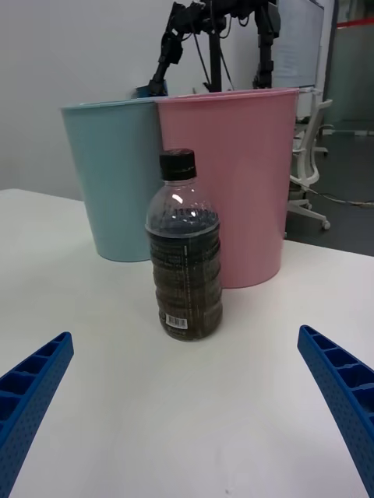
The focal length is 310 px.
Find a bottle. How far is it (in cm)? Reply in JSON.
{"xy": [183, 234], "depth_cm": 25.7}
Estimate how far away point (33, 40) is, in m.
1.37
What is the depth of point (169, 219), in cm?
25.8
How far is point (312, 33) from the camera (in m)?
3.69
